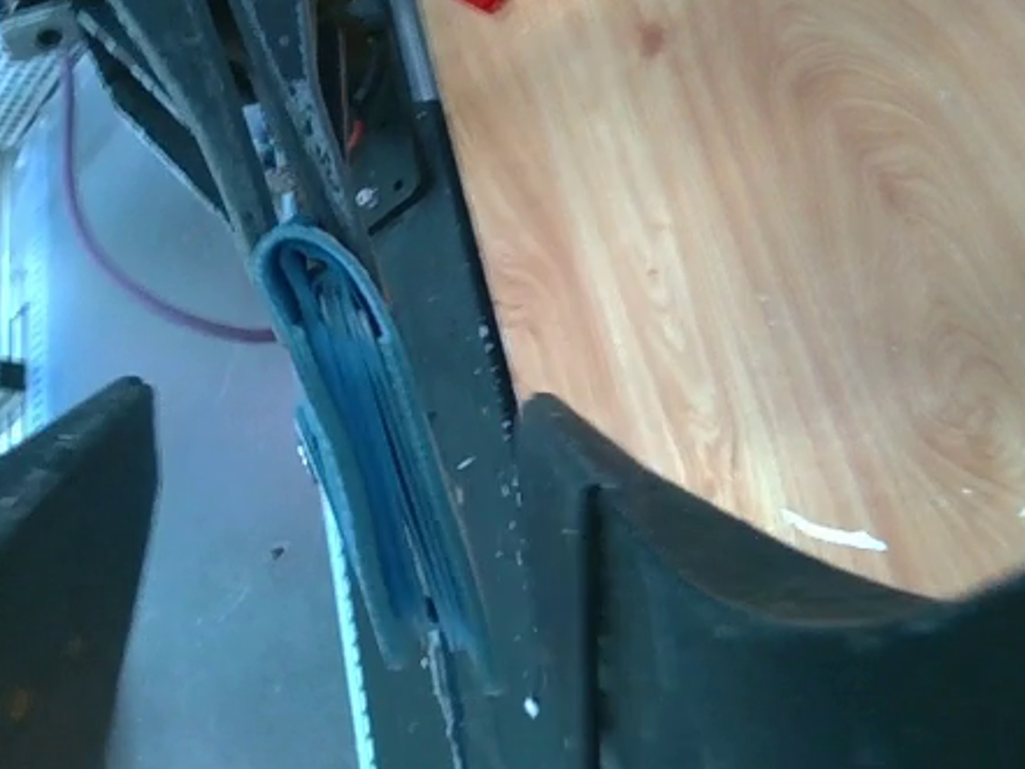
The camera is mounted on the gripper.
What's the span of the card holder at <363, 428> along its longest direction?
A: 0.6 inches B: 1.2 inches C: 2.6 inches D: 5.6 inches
C: 2.6 inches
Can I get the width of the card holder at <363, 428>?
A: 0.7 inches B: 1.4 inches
A: 0.7 inches
